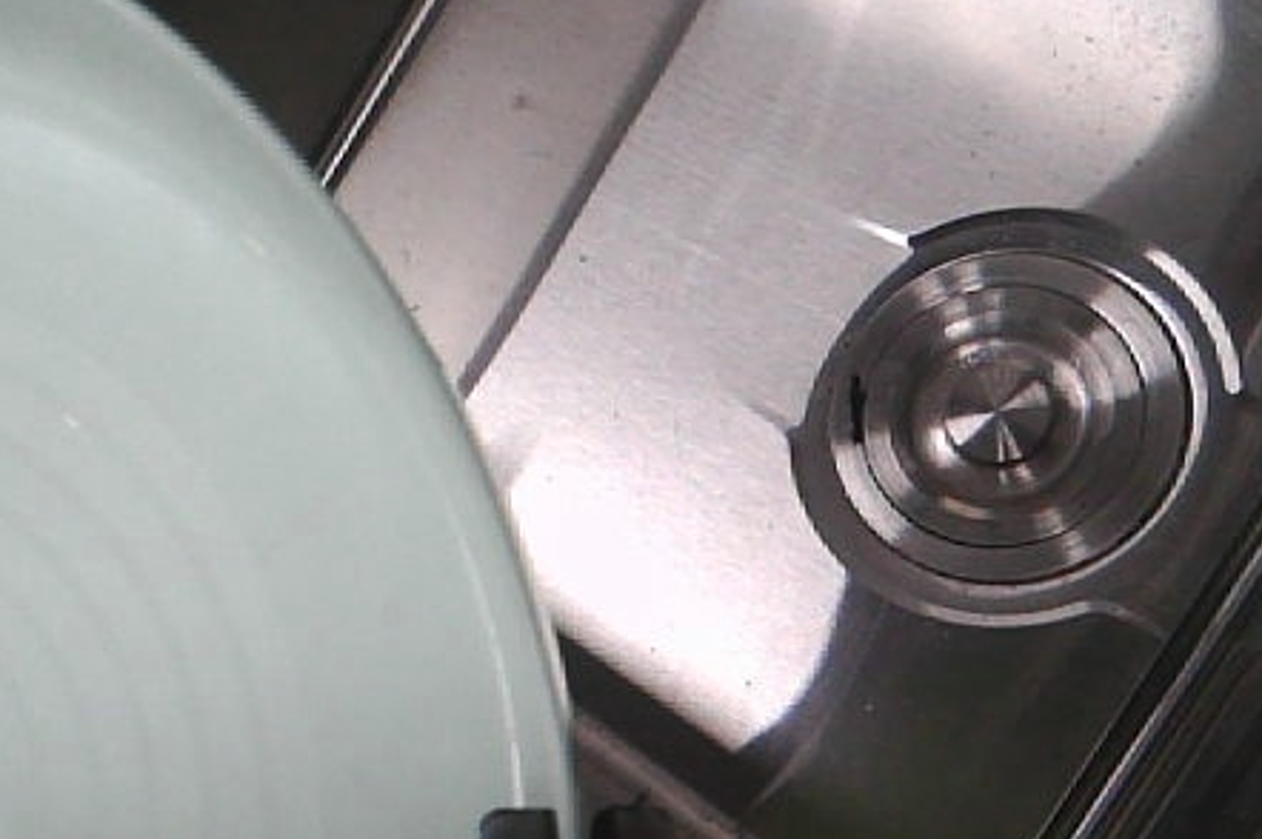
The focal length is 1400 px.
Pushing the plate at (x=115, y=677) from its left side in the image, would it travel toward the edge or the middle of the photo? the middle
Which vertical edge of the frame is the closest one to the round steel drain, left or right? right
